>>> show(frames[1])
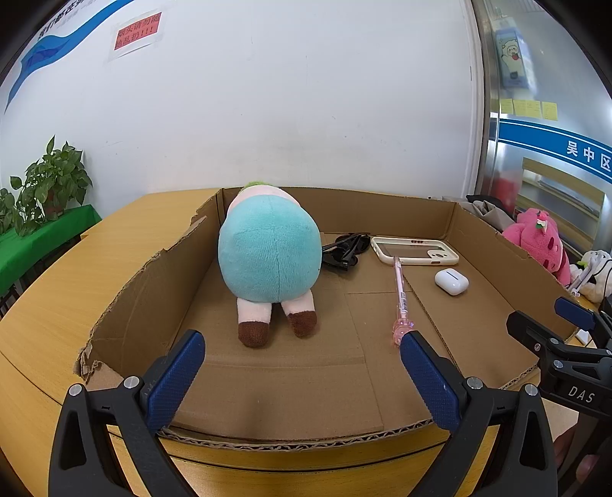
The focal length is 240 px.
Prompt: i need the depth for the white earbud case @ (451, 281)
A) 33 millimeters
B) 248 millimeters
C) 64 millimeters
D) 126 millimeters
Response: B)

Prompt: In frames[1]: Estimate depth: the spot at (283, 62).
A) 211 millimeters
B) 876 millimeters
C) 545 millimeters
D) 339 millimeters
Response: C)

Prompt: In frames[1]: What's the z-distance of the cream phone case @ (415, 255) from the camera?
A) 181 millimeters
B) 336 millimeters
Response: B)

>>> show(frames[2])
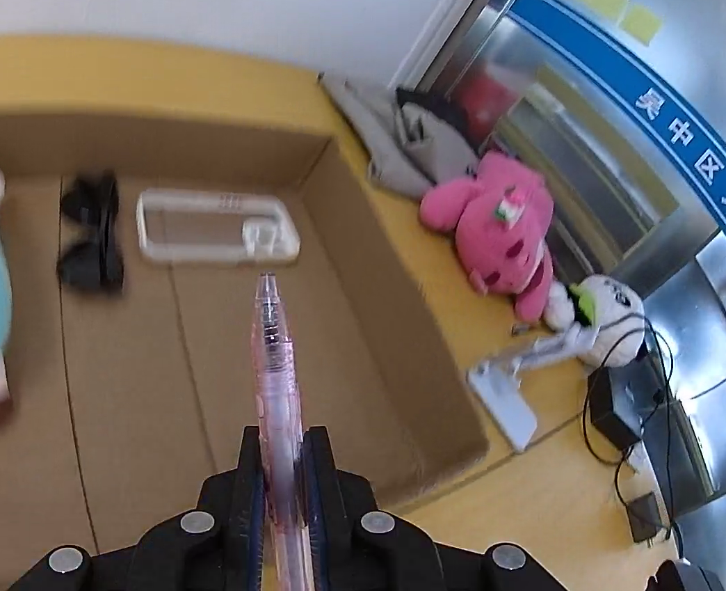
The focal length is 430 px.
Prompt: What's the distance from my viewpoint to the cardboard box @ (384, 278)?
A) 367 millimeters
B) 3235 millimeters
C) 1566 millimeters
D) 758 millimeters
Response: A)

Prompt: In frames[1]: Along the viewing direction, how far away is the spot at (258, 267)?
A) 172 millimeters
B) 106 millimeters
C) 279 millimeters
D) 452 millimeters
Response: A)

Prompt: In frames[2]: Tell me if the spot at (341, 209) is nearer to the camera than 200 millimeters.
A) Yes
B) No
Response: B)

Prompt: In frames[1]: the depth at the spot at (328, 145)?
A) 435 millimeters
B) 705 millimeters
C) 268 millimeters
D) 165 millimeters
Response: B)

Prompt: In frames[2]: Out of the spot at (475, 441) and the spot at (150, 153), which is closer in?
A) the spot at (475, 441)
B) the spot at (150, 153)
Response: A)

